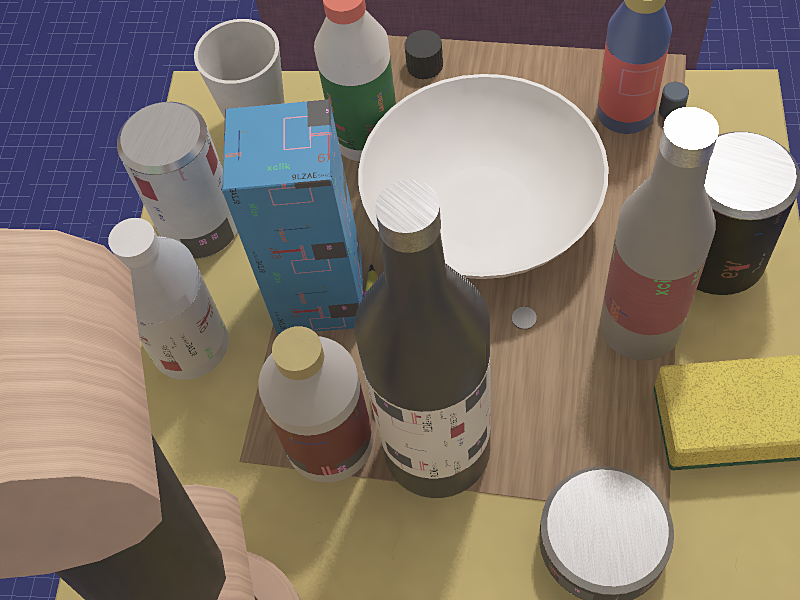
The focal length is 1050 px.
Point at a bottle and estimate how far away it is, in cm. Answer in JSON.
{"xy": [425, 351], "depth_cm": 55.5}
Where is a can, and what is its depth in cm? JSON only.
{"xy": [605, 534], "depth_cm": 67.4}
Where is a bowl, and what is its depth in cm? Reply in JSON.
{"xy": [492, 169], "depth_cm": 86.1}
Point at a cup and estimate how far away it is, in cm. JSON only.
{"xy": [240, 60], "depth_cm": 87.6}
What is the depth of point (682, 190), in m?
0.610
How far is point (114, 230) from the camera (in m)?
0.681
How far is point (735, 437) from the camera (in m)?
0.699
